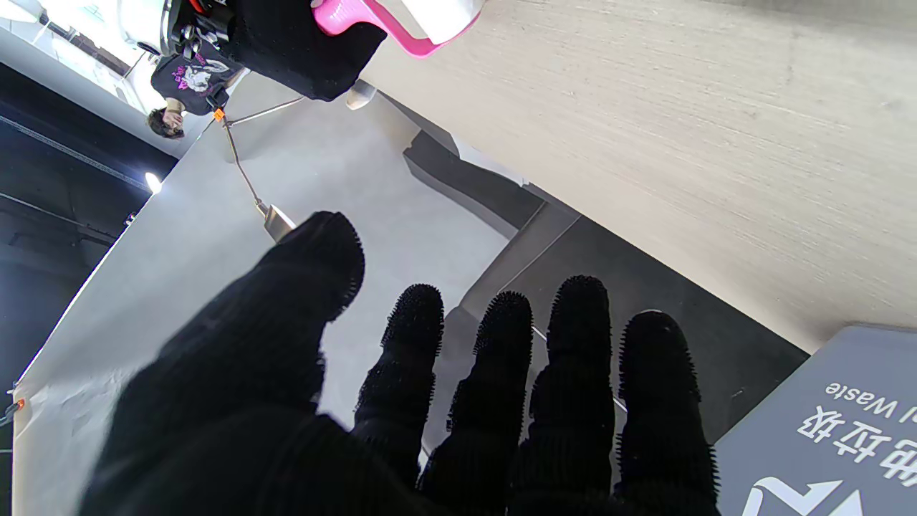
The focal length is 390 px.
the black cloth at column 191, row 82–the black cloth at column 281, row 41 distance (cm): 8
